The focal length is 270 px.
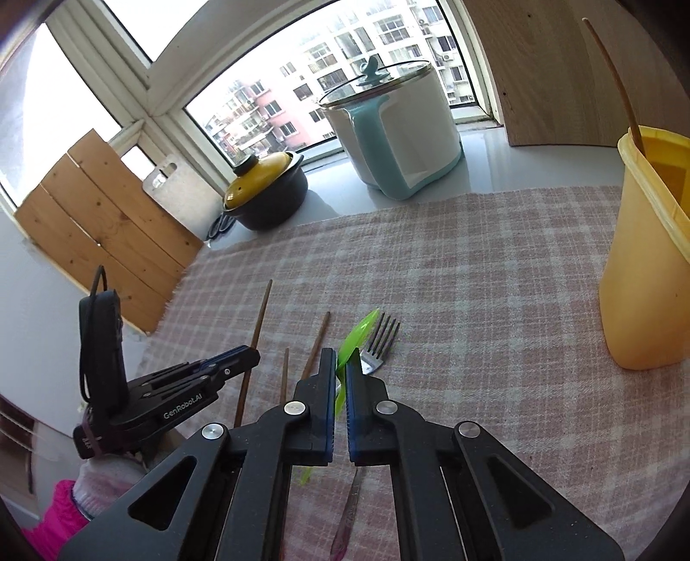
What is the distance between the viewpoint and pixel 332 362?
109 millimetres

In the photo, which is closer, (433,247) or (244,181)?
(433,247)

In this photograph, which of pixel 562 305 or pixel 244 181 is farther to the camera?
pixel 244 181

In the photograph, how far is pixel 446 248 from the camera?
25.2 cm

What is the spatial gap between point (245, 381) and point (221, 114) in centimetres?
62.8

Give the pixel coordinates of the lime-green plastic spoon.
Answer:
[355, 335]

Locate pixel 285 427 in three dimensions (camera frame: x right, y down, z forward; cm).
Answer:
(-1.6, 4.2, 7.0)

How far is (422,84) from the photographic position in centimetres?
22.7

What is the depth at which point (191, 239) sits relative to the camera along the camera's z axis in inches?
22.78

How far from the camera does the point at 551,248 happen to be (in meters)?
0.190

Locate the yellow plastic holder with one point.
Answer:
[642,276]

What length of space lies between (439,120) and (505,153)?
12.2cm

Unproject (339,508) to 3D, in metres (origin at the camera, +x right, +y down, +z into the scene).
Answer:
(0.000, 0.175, 0.156)

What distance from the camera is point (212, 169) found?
608 mm

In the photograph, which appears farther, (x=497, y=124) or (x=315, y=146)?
(x=315, y=146)

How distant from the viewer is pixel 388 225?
0.314 metres

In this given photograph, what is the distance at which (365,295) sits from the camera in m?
0.270

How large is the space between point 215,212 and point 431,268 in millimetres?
596

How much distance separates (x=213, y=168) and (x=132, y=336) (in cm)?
47.3
